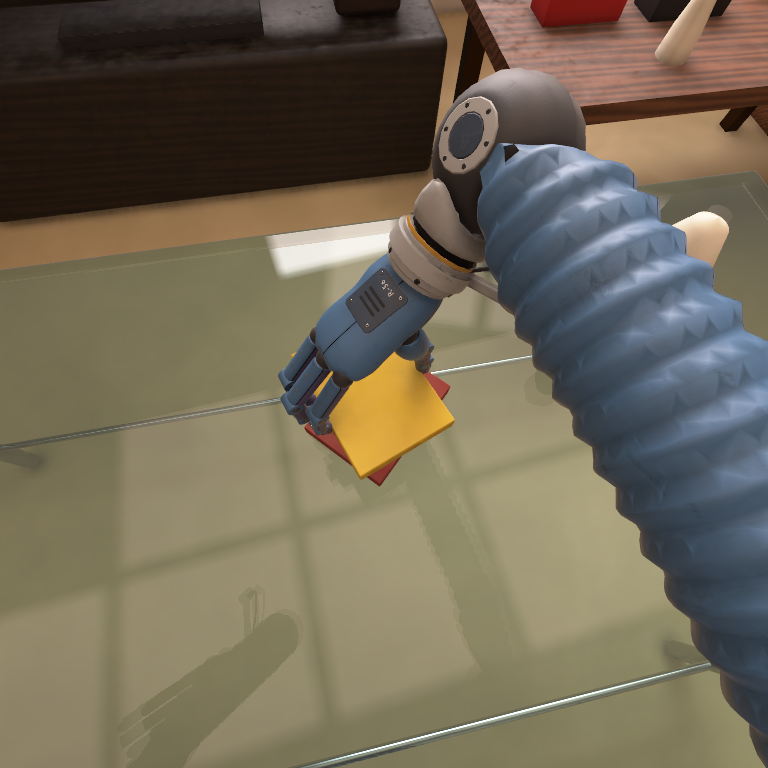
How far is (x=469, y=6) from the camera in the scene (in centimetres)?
115.5

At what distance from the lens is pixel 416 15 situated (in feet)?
4.408

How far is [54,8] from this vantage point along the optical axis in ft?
4.307

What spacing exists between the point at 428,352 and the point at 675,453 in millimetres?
222

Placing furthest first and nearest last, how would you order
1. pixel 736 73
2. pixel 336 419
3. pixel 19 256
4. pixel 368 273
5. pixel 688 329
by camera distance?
pixel 19 256 > pixel 736 73 > pixel 336 419 > pixel 368 273 > pixel 688 329

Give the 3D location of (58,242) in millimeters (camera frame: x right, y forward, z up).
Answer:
(-1272, 1567, 553)

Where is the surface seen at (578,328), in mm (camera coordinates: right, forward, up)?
(85, 175, 24)

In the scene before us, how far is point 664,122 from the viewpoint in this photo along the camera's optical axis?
1.924 metres

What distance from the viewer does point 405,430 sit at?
0.394 meters

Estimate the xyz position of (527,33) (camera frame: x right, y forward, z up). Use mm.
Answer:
(378, 1057, 924)

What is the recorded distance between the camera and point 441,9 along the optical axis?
2.227 m

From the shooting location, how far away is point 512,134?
0.198 metres

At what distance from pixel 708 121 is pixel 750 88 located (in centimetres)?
126.9

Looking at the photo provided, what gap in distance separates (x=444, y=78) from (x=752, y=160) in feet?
4.875

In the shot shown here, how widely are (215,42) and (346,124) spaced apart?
0.465 meters

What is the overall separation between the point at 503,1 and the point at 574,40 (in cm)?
24.2

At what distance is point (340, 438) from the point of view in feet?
1.279

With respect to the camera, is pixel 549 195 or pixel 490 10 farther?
pixel 490 10

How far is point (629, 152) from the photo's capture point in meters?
1.837

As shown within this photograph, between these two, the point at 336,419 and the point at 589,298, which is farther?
the point at 336,419

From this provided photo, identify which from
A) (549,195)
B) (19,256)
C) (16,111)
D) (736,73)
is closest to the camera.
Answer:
(549,195)

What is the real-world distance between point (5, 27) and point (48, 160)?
372mm

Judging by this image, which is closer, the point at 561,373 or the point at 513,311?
the point at 561,373
